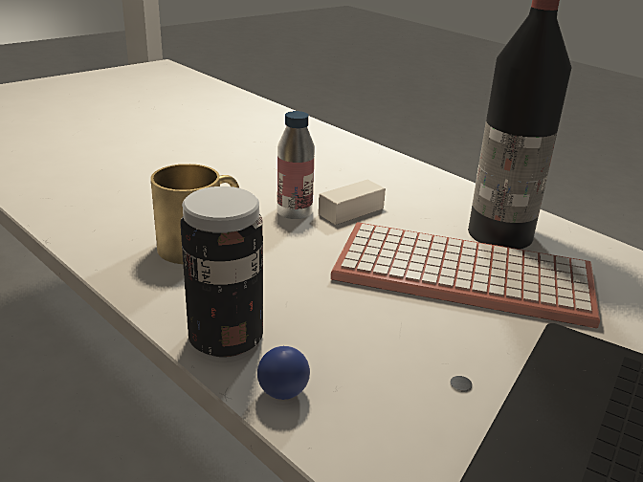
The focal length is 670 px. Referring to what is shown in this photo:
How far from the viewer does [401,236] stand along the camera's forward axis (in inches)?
33.31

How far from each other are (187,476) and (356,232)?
35.75 inches

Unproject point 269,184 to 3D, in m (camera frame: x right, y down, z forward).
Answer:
(-0.078, -0.085, 1.002)

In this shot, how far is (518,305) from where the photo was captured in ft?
2.371

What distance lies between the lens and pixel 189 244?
1.942 ft

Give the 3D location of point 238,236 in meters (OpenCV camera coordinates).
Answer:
(-0.072, -0.004, 0.584)

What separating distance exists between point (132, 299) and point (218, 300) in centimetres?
16.1

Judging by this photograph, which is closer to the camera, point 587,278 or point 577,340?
point 577,340

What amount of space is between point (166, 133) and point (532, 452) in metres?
0.847

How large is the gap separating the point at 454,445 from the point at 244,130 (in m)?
0.778

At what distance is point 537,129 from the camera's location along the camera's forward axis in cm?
77.5

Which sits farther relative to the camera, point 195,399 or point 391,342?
point 391,342

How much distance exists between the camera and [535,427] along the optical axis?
0.562 meters

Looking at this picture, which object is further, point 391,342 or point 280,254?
point 280,254

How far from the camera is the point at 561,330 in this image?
68.6 centimetres

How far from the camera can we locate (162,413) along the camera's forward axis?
1.667m

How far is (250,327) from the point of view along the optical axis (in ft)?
2.095
